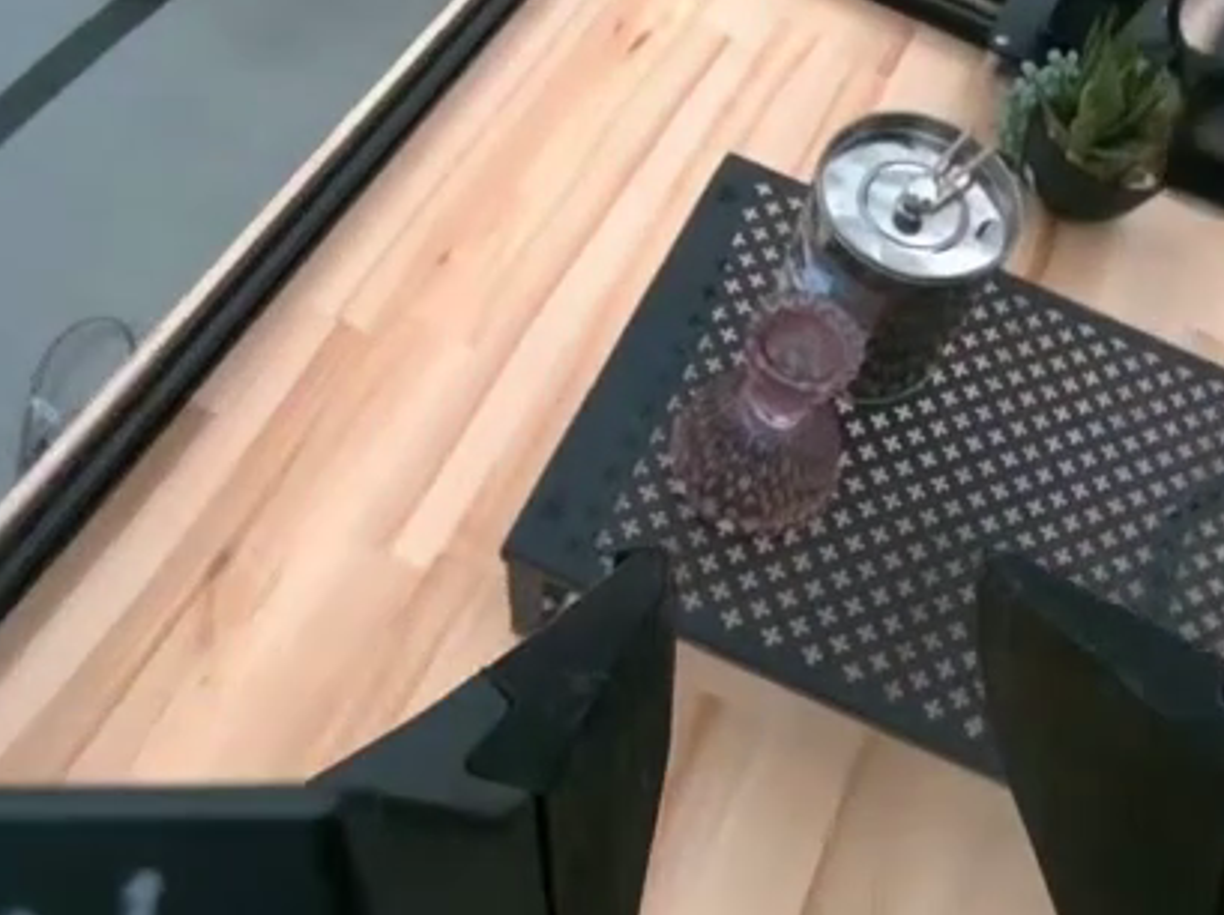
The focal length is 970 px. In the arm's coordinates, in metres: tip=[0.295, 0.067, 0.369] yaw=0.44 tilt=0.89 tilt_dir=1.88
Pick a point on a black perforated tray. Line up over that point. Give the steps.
Black perforated tray: at (1078, 450)
Spot straight below the gripper: (637, 899)
Gap right in the picture ≈ 0.170 m
Gap up in the picture ≈ 0.163 m
Picture right, in the arm's axes = (cos(yaw), sin(yaw)) = (cos(0.44), sin(0.44)) = (0.905, 0.426)
Picture up, in the arm's axes = (-sin(yaw), cos(yaw)) = (-0.426, 0.905)
Move = gap right * picture right + gap up * picture up = 0.170 * (0.905, 0.426) + 0.163 * (-0.426, 0.905) = (0.084, 0.220) m
Goal = tip + move = (0.295, 0.067) + (0.084, 0.220) = (0.379, 0.287) m
Distance to move = sqrt(0.084^2 + 0.220^2) = 0.235 m
Already lined up (within 0.02 m)? 0.235 >= 0.02, so no
